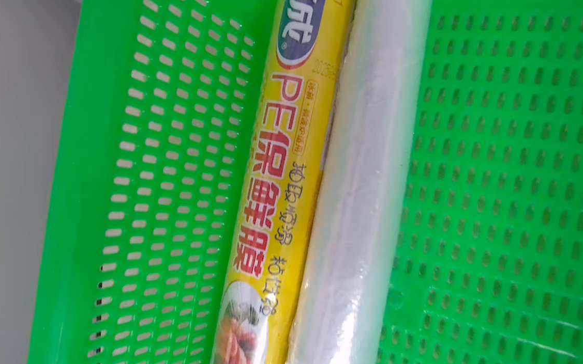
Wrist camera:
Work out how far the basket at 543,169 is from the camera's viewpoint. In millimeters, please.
155mm
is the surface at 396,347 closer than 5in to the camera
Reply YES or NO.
NO
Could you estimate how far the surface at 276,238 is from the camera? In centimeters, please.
16cm
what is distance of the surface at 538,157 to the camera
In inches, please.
6in
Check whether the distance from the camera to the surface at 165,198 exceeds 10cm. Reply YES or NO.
YES
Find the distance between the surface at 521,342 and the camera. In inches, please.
6in
